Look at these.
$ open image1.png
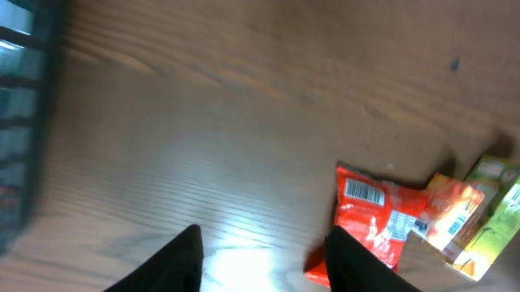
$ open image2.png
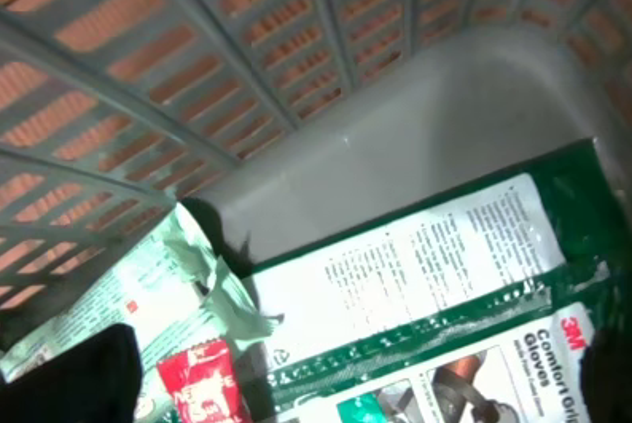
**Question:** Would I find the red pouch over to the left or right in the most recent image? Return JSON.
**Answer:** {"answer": "left"}

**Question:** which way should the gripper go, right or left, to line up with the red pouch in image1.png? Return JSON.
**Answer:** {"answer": "right"}

